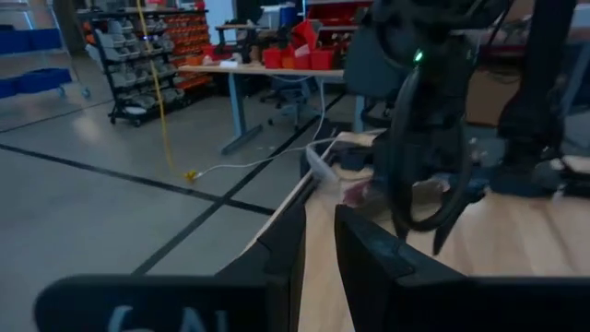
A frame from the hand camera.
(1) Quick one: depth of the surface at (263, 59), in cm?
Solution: 240.1 cm.
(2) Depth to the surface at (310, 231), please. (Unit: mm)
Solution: 486 mm.
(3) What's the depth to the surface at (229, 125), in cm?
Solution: 362.5 cm.
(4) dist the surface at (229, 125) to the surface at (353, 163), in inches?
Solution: 135.6 in.
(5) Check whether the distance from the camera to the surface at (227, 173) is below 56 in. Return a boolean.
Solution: False
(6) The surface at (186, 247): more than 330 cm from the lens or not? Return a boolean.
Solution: False
